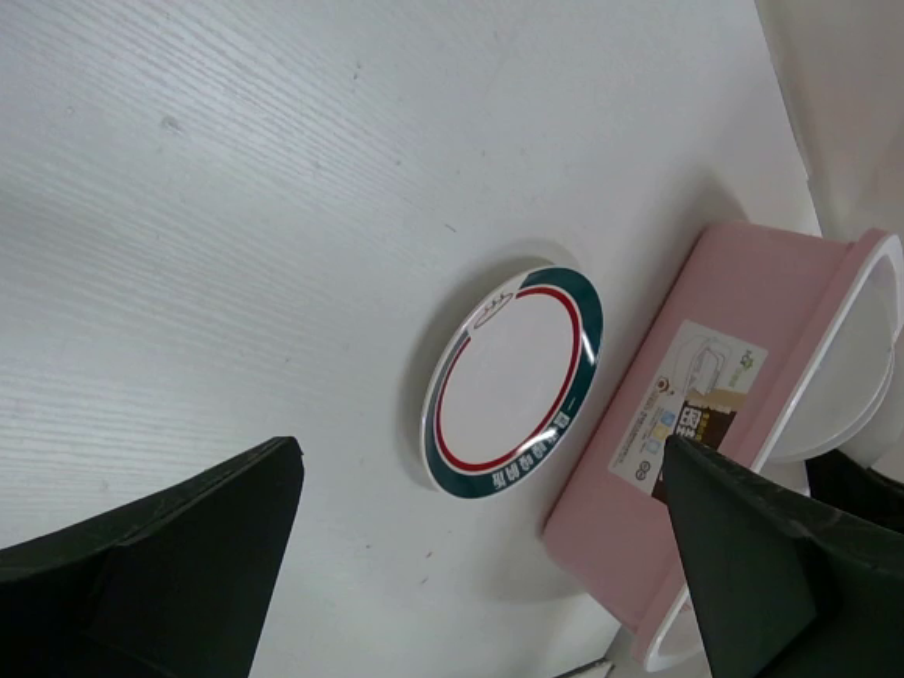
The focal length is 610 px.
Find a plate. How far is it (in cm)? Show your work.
Pixel: (513, 377)
Edges: (455, 494), (568, 268)
Span in the image = sqrt((568 - 455)^2 + (494 - 268)^2) = 253 px
Actual span: about 17.3 cm
Distance = focal length * actual span / span in the image = 610 * 17.3 / 253 = 41.7 cm
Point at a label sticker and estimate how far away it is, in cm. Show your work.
Pixel: (706, 374)
Edges: (646, 493), (727, 335)
Span in the image = sqrt((727 - 646)^2 + (493 - 335)^2) = 178 px
Actual span: about 15.0 cm
Distance = focal length * actual span / span in the image = 610 * 15.0 / 178 = 51.4 cm
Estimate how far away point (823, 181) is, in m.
0.71
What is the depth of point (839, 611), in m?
0.07
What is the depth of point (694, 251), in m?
0.55
